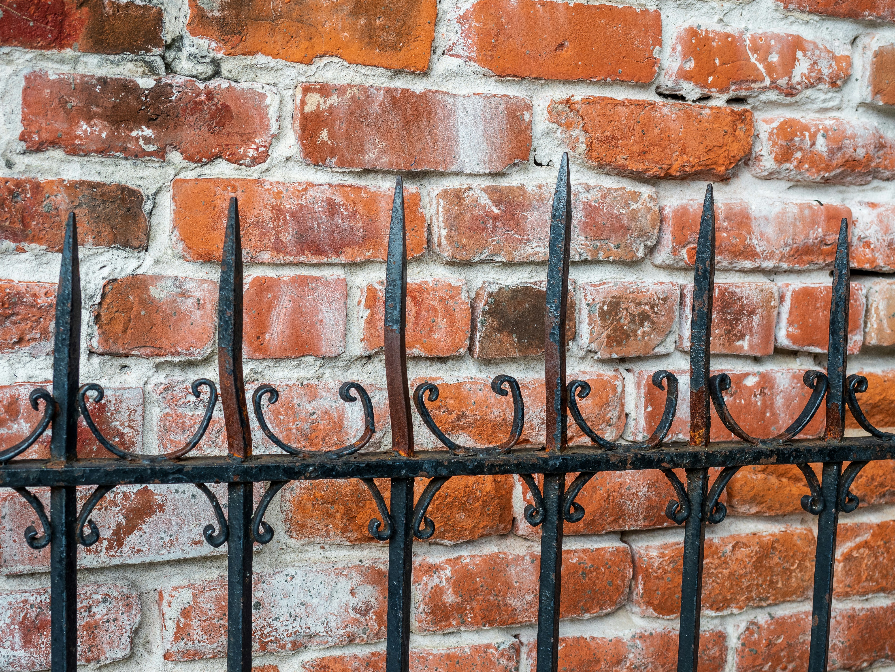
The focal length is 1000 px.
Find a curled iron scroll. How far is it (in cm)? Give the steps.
Pixel: (150, 457)
Endpoints: (87, 423), (210, 421)
Size in the image = √((210 − 87)² + (423 − 421)²) = 123 px
Real size ≈ 8.7 cm
Distance from the camera = focal length × real size / size in the image = 1000 × 8.7 / 123 = 70.7 cm
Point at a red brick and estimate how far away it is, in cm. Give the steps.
Pixel: (292, 220)
Endpoints: (174, 215), (424, 226)
Size in the image = √((424 − 174)² + (226 − 215)²) = 250 px
Real size ≈ 21.5 cm
Distance from the camera = focal length × real size / size in the image = 1000 × 21.5 / 250 = 86.0 cm
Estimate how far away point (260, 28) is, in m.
0.842
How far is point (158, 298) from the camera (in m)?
0.835
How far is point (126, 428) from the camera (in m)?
0.833
